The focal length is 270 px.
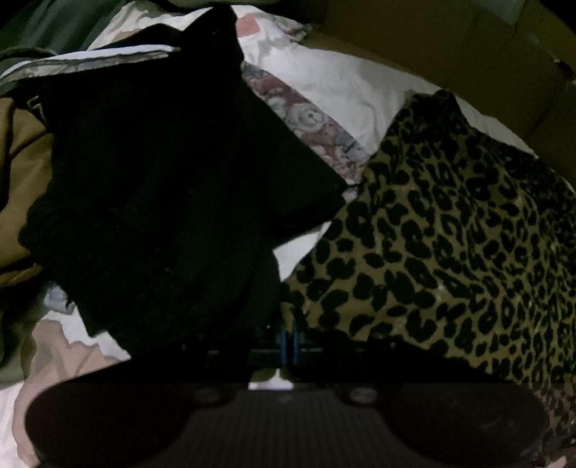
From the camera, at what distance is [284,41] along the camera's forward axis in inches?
12.17

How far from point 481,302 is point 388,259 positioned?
97mm

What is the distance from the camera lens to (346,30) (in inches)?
16.76

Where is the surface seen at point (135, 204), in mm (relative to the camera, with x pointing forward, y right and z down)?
(131, -84, -23)

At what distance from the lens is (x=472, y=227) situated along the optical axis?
20.9 cm

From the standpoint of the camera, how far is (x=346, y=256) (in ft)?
0.58

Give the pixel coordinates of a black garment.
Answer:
(162, 197)

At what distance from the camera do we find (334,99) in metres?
0.27

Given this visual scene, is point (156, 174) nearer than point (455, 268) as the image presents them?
Yes

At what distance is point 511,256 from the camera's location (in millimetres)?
201

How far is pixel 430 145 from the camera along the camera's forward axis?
0.24 metres

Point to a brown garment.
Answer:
(21,172)

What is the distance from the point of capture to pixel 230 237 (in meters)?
0.17

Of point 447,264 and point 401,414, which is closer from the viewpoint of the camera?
point 401,414

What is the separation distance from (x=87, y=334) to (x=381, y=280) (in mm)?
212

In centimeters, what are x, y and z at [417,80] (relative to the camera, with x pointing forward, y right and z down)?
(32.7, 20.9, -26.2)

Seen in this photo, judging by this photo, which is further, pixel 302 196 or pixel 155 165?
pixel 302 196

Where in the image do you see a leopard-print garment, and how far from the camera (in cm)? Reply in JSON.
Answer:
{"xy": [450, 252], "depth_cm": 19.2}

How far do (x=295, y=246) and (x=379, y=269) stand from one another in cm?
6.2

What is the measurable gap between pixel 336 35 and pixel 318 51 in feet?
0.70
